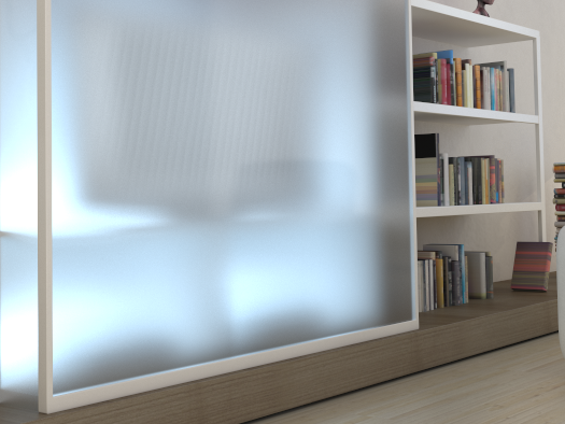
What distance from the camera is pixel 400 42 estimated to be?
12.0 feet

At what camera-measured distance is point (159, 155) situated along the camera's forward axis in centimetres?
275

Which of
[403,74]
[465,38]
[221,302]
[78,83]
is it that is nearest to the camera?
[78,83]

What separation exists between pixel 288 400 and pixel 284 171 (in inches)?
29.0

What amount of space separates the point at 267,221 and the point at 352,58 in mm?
736

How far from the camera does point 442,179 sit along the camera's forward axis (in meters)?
4.40

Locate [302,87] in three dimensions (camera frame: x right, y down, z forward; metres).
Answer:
(0.07, -0.42, 3.21)

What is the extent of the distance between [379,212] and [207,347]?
0.95 meters

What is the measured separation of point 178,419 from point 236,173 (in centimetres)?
74

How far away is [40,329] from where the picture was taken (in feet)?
8.19

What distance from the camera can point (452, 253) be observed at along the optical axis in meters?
4.49

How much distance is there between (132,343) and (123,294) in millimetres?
140

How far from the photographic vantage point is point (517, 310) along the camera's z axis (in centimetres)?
427

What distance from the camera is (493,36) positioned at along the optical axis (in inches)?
194

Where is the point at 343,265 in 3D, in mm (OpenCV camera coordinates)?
(217, 187, 3377)

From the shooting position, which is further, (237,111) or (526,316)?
(526,316)

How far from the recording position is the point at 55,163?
249 cm

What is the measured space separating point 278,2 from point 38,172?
1.05 meters

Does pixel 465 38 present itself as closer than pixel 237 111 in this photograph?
No

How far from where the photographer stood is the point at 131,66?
2.67 m

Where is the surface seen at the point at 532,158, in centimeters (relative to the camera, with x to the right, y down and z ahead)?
(158, -33, 591)

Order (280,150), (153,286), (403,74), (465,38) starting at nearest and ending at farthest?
(153,286) → (280,150) → (403,74) → (465,38)

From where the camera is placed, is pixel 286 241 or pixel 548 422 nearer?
pixel 548 422
